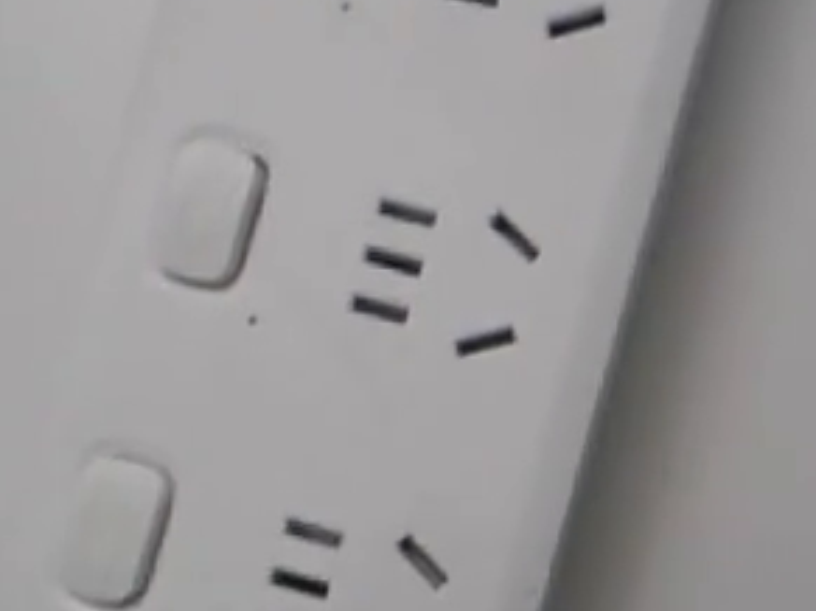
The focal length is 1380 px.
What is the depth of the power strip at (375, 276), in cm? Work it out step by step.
Actual span ~ 6.6 cm
Endpoints: (118, 203), (612, 344)
Apparent span = sqrt((612 - 118)**2 + (344 - 203)**2) = 514 px
Distance = focal length * actual span / apparent span = 1380 * 6.6 / 514 = 17.7 cm
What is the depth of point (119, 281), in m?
0.177
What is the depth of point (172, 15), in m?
0.180
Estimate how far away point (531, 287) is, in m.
0.170
